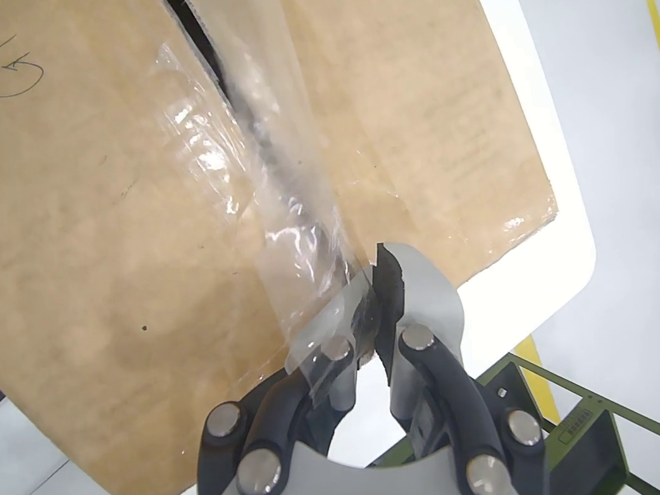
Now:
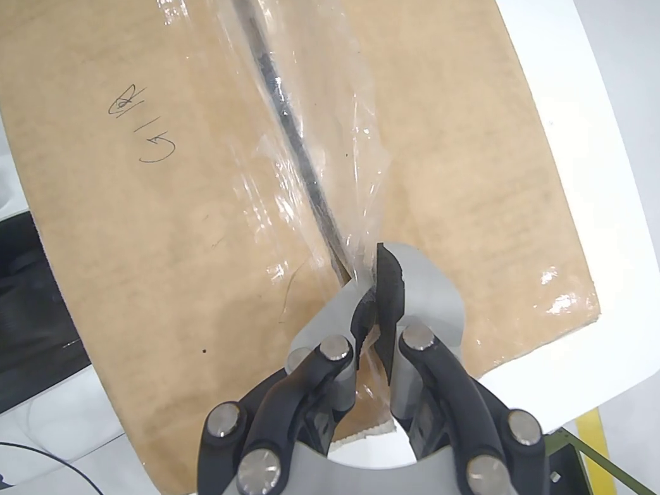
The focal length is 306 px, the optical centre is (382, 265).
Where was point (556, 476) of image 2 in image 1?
[504, 394]
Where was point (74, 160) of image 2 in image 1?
out of view
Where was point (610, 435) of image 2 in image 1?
[540, 346]
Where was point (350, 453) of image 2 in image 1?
hidden
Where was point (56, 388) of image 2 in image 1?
out of view
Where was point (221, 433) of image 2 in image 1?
on the gripper
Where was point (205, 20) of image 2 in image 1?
out of view
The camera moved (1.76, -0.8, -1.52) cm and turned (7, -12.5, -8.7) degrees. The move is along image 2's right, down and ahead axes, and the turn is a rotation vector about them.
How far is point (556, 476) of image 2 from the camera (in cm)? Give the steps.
In image 1: (504, 394)
Lens distortion: too large to triangulate
Depth ≈ 91.5 cm
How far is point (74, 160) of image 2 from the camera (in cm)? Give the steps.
In image 1: out of view, so can't triangulate
Depth ≈ 12.7 cm
